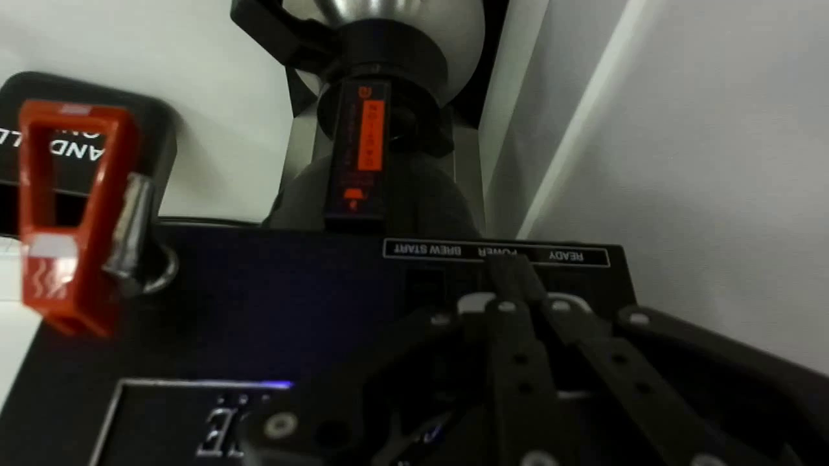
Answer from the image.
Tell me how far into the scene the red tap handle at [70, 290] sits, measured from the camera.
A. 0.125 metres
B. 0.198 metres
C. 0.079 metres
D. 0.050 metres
A. 0.125 metres

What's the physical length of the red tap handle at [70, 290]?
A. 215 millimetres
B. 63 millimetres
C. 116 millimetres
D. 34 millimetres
B. 63 millimetres

